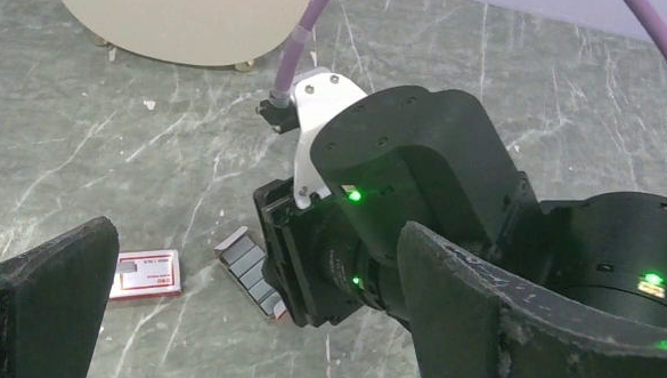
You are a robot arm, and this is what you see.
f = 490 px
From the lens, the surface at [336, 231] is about 11.4 in away.
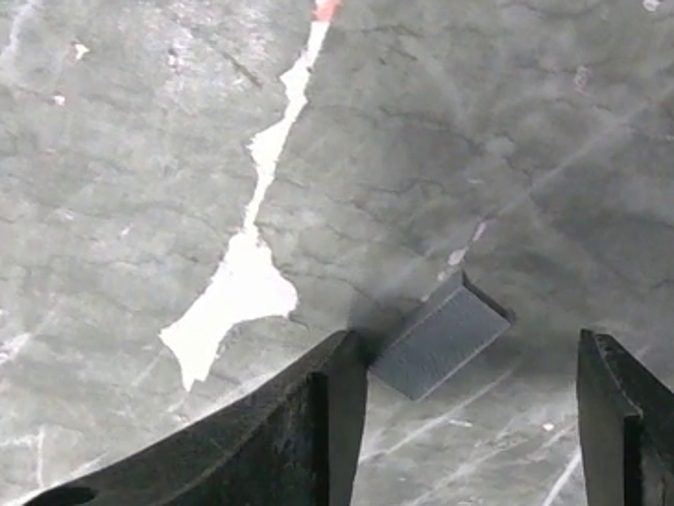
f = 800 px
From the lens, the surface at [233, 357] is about 6.3 in away.
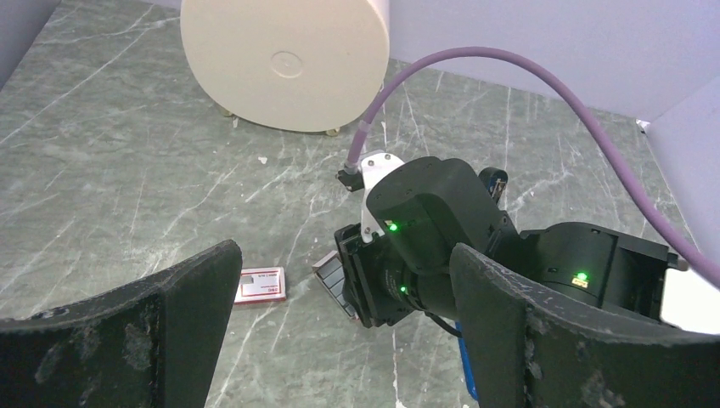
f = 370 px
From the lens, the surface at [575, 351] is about 2.5 in away.
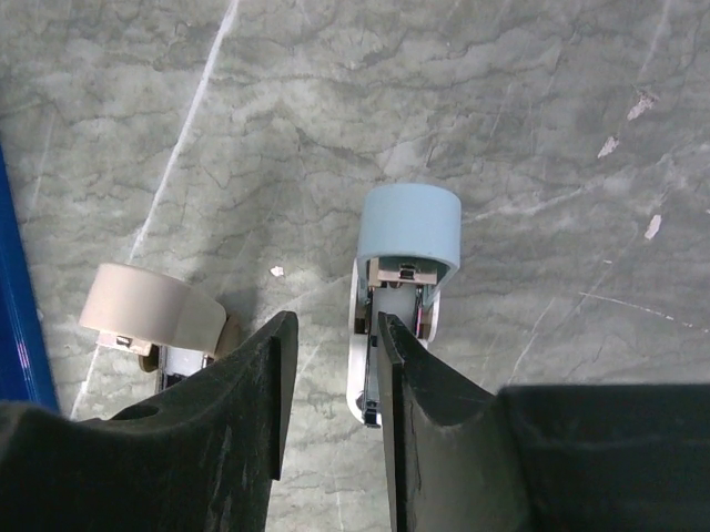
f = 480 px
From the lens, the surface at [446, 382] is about 3.4 in away.
